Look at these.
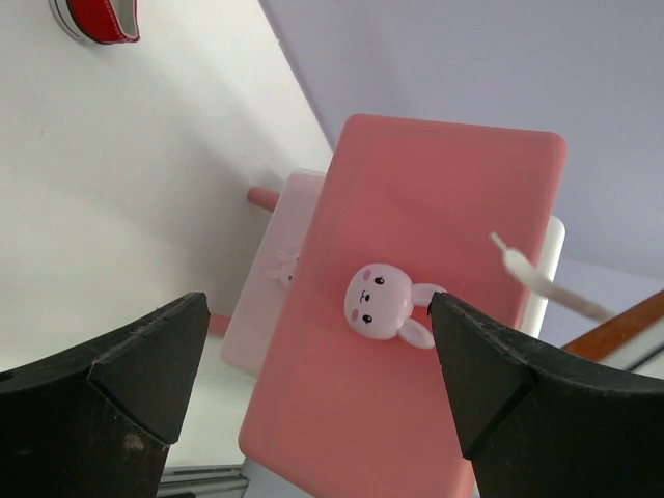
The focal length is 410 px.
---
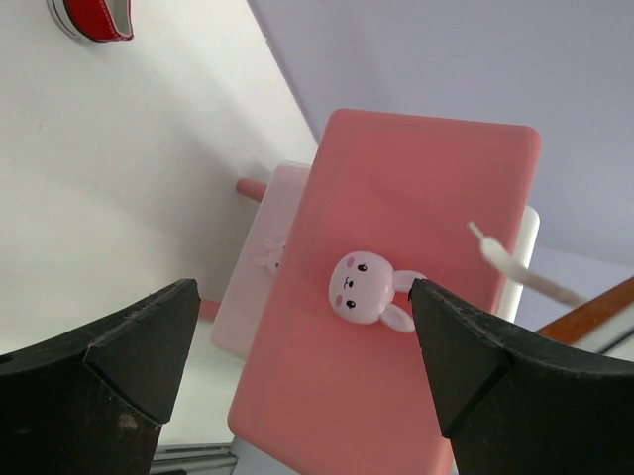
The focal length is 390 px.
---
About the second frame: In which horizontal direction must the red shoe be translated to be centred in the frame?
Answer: right
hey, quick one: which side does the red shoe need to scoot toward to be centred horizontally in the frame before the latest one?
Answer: right
